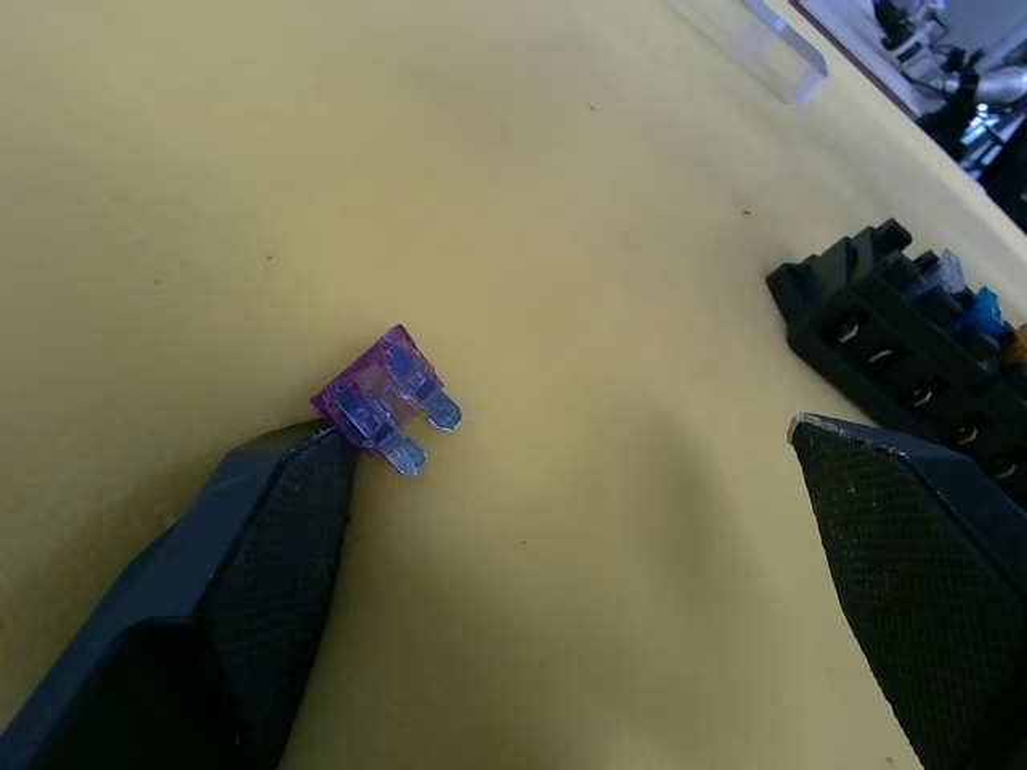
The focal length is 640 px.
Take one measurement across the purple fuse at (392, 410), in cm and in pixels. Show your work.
Physical size ≈ 1.7 cm
Edges: (354, 445), (435, 372)
Size in pixels = √((435 - 354)² + (445 - 372)²) = 109 px
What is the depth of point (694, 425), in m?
0.13
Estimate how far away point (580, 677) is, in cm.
9.2
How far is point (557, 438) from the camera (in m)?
0.11
